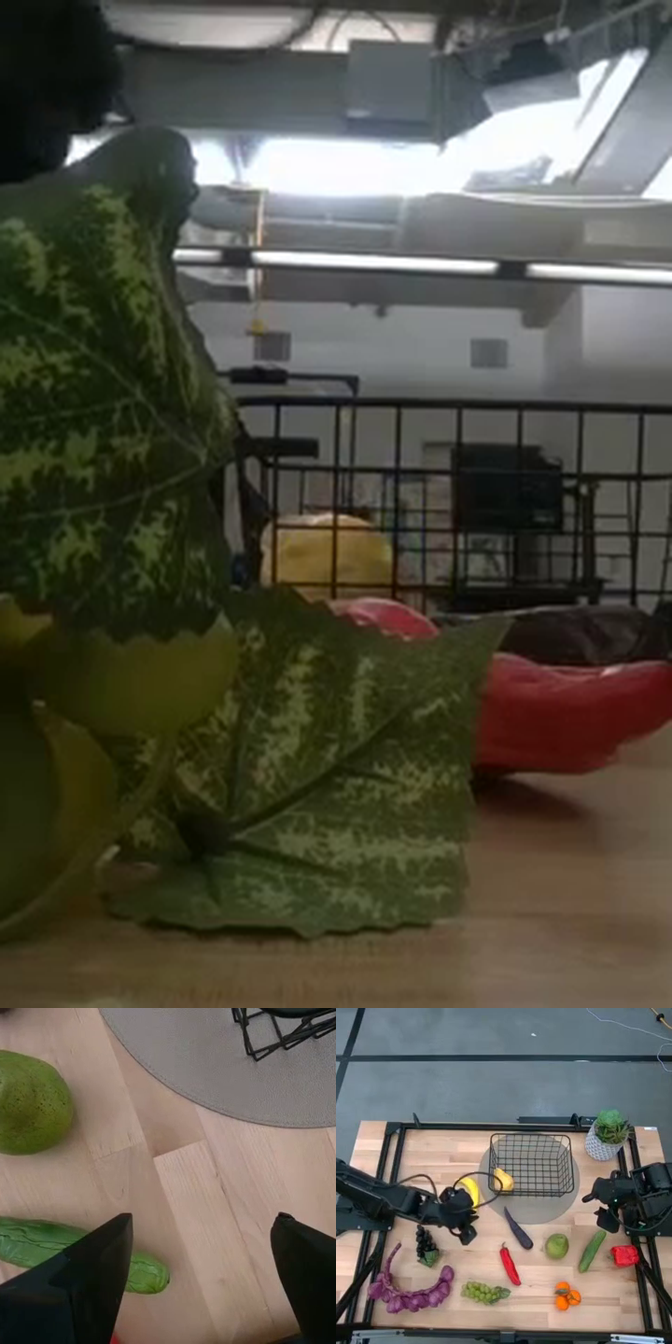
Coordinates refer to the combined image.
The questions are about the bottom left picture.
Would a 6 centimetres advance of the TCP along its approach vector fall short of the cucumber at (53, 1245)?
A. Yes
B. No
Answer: A.
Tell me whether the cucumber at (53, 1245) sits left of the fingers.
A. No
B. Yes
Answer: B.
